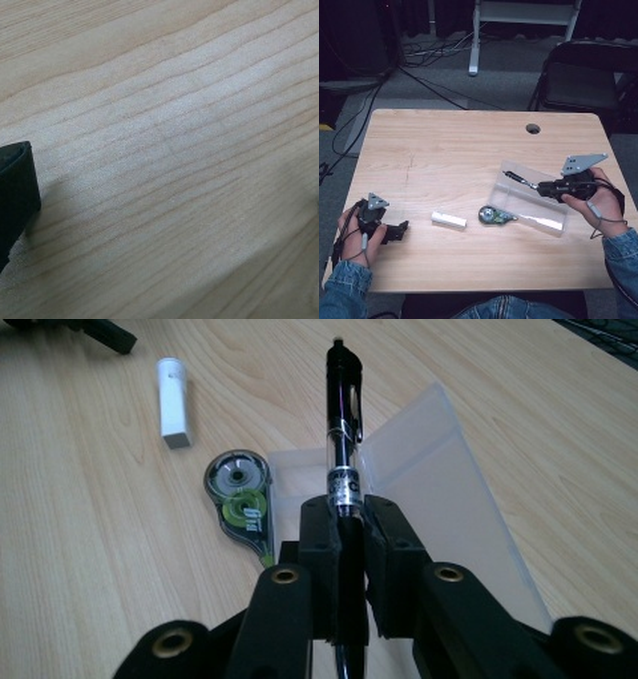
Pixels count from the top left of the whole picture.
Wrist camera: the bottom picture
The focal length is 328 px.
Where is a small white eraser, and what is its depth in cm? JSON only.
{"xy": [174, 402], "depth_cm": 27.2}
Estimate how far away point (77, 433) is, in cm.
27.9
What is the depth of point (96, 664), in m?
0.19
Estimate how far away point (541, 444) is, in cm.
28.7
